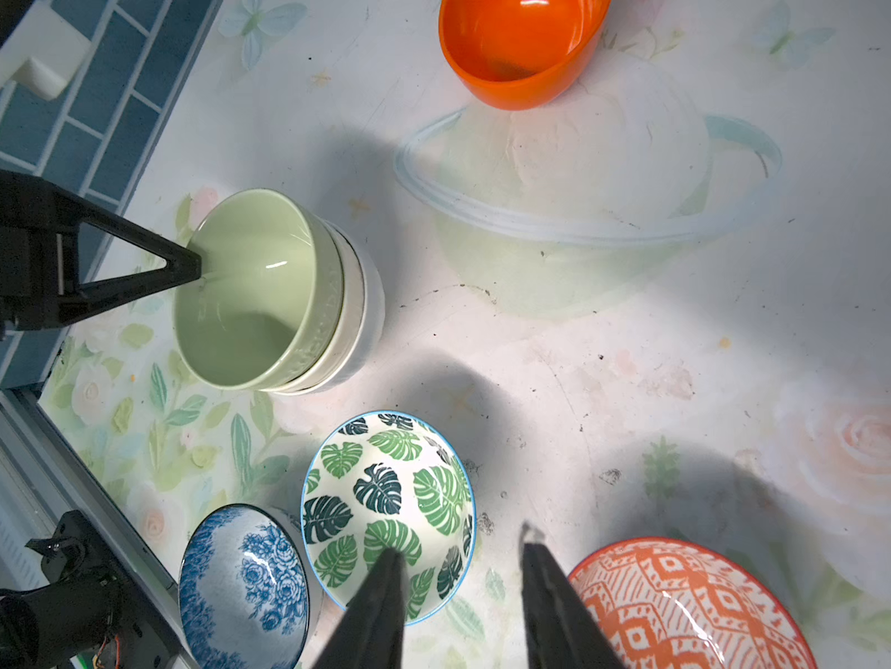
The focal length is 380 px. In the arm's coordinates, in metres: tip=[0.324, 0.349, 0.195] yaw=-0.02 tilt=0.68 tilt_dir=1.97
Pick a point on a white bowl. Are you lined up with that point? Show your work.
White bowl: at (375, 308)
Where the gripper would land if lowered vertically: (535, 462)
Error right in the image: about -0.098 m
Error up in the image: about 0.096 m
Image right, in the arm's axes = (cos(yaw), sin(yaw)) = (cos(-0.02), sin(-0.02)) = (1.000, -0.020)
Image up, in the arm's axes = (-sin(yaw), cos(yaw)) = (0.020, 1.000)
Move = error right * image right + error up * image up = -0.098 * (1.000, -0.020) + 0.096 * (0.020, 1.000) = (-0.096, 0.098) m
Target = tip + move = (0.324, 0.349) + (-0.096, 0.098) = (0.228, 0.447) m
Length of the move = sqrt((-0.096)^2 + 0.098^2) = 0.137 m
Lined up (within 0.02 m)? 0.137 >= 0.02, so no
